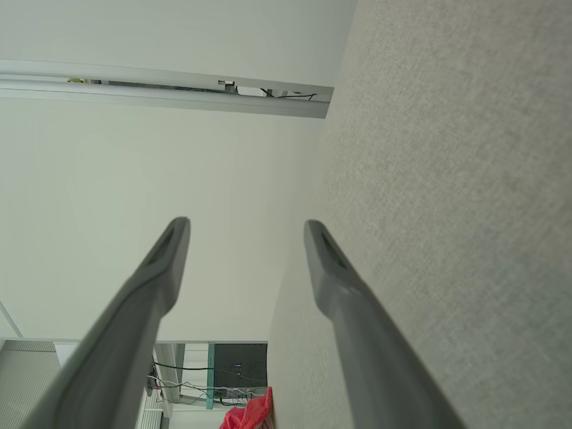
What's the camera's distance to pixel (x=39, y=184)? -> approximately 64.3 cm
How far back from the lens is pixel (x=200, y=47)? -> approximately 56.3 cm
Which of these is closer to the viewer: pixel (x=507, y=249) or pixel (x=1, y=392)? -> pixel (x=507, y=249)
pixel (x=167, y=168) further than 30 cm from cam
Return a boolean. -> true
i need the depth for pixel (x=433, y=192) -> approximately 17.0 cm
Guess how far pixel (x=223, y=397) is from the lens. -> approximately 184.7 cm
